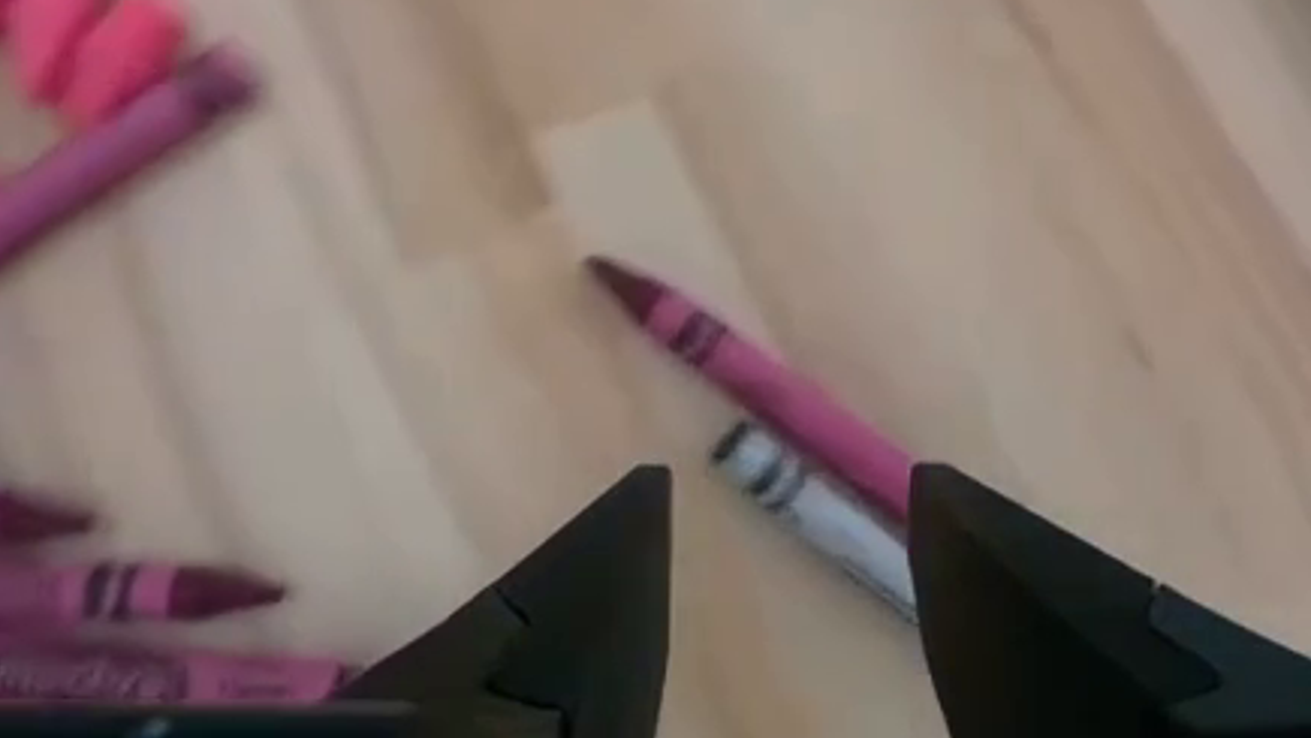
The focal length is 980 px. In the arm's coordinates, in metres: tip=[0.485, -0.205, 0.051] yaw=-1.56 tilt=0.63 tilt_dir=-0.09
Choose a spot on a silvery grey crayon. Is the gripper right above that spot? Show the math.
Silvery grey crayon: pixel (803, 507)
Where the gripper would land: (757, 527)
Error right in the picture ≈ 0.008 m
Error up in the picture ≈ 0.003 m
Picture right, in the arm's axes = (cos(yaw), sin(yaw)) = (cos(-1.56), sin(-1.56)) = (0.011, -1.000)
Picture up, in the arm's axes = (-sin(yaw), cos(yaw)) = (1.000, 0.011)
Move = error right × picture right + error up × picture up = 0.008 × (0.011, -1.000) + 0.003 × (1.000, 0.011) = (0.003, -0.008) m
New position = tip + move = (0.485, -0.205) + (0.003, -0.008) = (0.488, -0.213) m
Length of the move = √(0.003² + (-0.008)²) = 0.009 m
Lined up (within 0.02 m)? 0.009 < 0.02, so yes
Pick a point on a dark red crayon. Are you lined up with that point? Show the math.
Dark red crayon: pixel (745, 381)
Where the gripper would land: (757, 527)
Error right in the picture ≈ -0.002 m
Error up in the picture ≈ 0.022 m
Picture right, in the arm's axes = (cos(yaw), sin(yaw)) = (cos(-1.56), sin(-1.56)) = (0.011, -1.000)
Picture up, in the arm's axes = (-sin(yaw), cos(yaw)) = (1.000, 0.011)
Move = error right × picture right + error up × picture up = -0.002 × (0.011, -1.000) + 0.022 × (1.000, 0.011) = (0.022, 0.002) m
New position = tip + move = (0.485, -0.205) + (0.022, 0.002) = (0.507, -0.203) m
Length of the move = √(0.022² + 0.002²) = 0.022 m
Lined up (within 0.02 m)? 0.022 ≥ 0.02, so no
